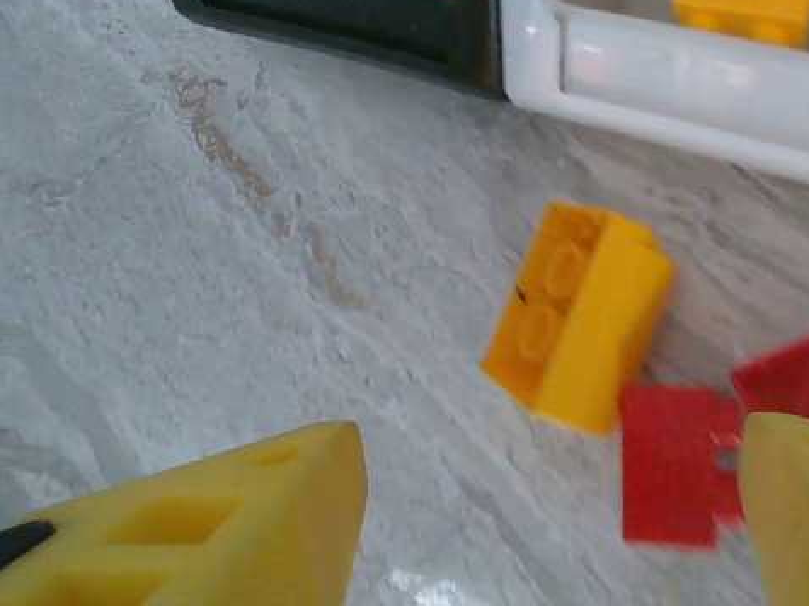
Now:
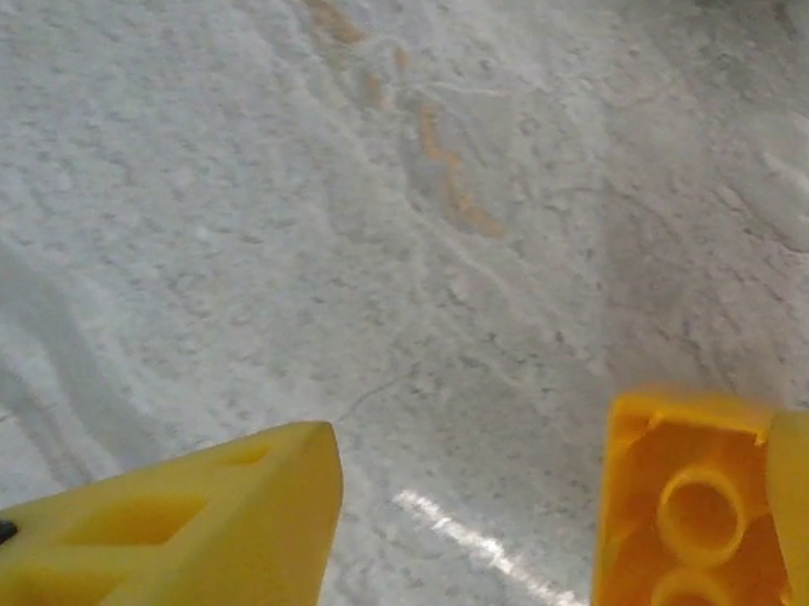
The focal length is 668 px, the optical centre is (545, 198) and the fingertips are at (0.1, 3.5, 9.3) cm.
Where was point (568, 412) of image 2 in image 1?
[419, 428]
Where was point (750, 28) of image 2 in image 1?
[514, 138]
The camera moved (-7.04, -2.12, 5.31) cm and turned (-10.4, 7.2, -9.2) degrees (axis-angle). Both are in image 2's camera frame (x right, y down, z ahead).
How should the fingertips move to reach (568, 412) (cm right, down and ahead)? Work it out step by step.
Same point in image 1: (419, 428)
Lens distortion: small
Without the rotation = (419, 428) rotated by (10.4, -7.2, 9.2) degrees = (311, 276)
Disparity in x = 311 - 568 = -257 px
Pixels from centre = 311 - 545 = -234 px
Depth = (focal length * move right - pixels from centre * move ahead) / disparity = (668 * (-7.04) - (-234) * 5.31) / (-257) = (-4702.72 - (-1242.54)) / (-257) = -3460.18 / (-257) = 13.5 cm
Right of the camera = (x - centre x) * depth / focal length = (568 - 545) * 13.5 / 668 = 0.5 cm
Down from the camera = (y - centre y) * depth / focal length = (412 - 198) * 13.5 / 668 = 4.3 cm
From the fingertips = (right, down, depth) - fingertips = (0.5, 4.3, 13.5) - (0.1, 3.5, 9.3) = (0.4, 0.8, 4.2) cm
Between the fingers? no
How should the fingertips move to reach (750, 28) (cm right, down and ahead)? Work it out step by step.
Same point in image 1: (514, 138)
Lens distortion: small
Without the rotation = (514, 138) rotated by (10.4, -7.2, 9.2) degrees = (447, 0)
Disparity in x = 447 - 750 = -303 px
Pixels from centre = 447 - 545 = -98 px
Depth = (focal length * move right - pixels from centre * move ahead) / disparity = (668 * (-7.04) - (-98) * 5.31) / (-303) = (-4702.72 - (-520.38)) / (-303) = -4182.34 / (-303) = 13.8 cm
Right of the camera = (x - centre x) * depth / focal length = (750 - 545) * 13.8 / 668 = 4.2 cm
Down from the camera = (y - centre y) * depth / focal length = (28 - 198) * 13.8 / 668 = -3.5 cm
From the fingertips = (right, down, depth) - fingertips = (4.2, -3.5, 13.8) - (0.1, 3.5, 9.3) = (4.1, -7.0, 4.5) cm
Between the fingers? no
